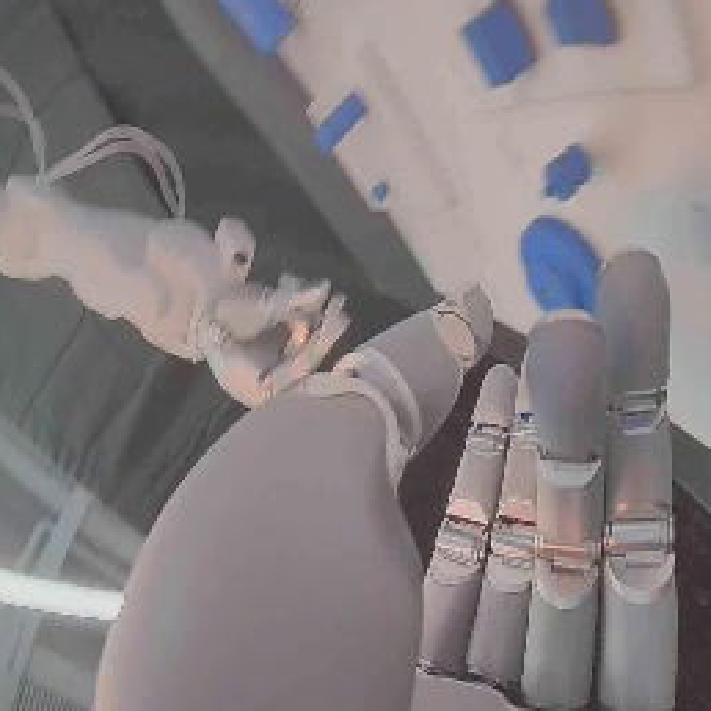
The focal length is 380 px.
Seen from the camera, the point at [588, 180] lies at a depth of 0.138 m.
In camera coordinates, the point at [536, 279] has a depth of 0.189 m.
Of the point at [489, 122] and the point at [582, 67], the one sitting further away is the point at [489, 122].
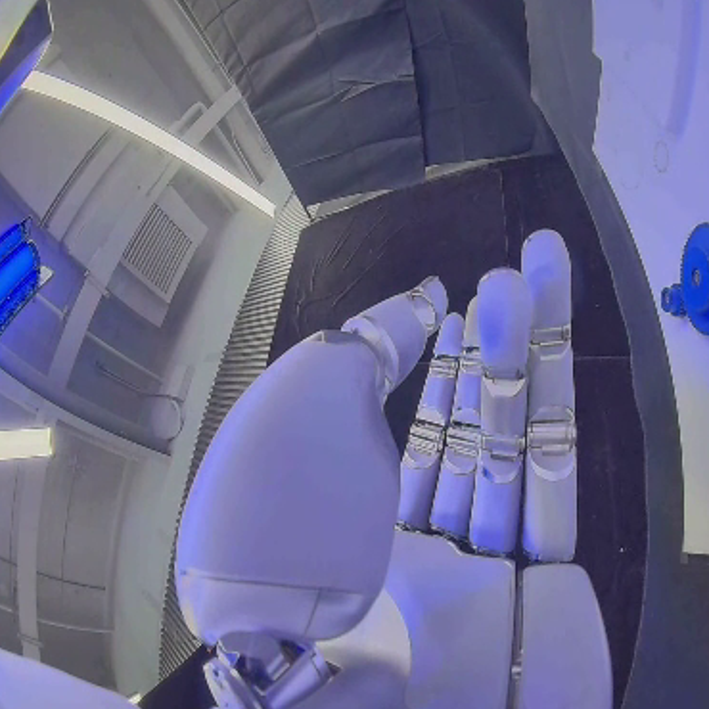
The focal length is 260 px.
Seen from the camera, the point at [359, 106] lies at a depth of 0.917 m.
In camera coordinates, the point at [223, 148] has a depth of 2.116 m.
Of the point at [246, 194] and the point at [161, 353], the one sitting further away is the point at [246, 194].
